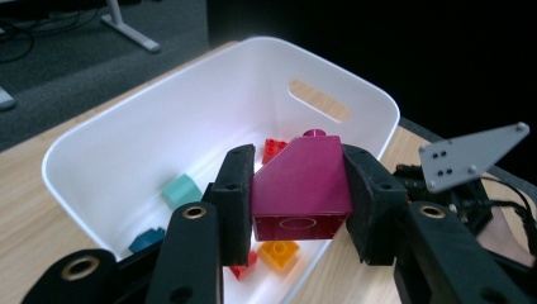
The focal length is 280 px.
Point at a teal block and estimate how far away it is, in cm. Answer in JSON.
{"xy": [181, 193], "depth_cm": 29.3}
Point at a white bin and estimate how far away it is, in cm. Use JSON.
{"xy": [222, 104], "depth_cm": 32.3}
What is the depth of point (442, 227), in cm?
6.2
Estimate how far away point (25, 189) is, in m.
0.306
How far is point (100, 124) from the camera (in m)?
0.203
